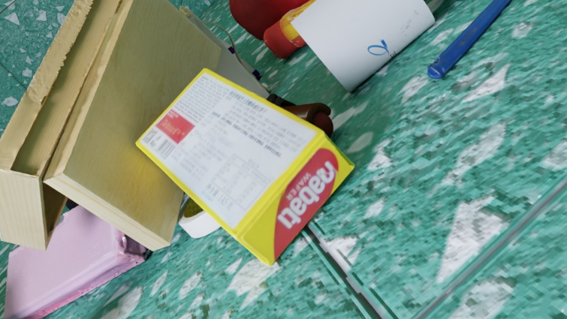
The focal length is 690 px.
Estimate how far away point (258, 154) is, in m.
0.508
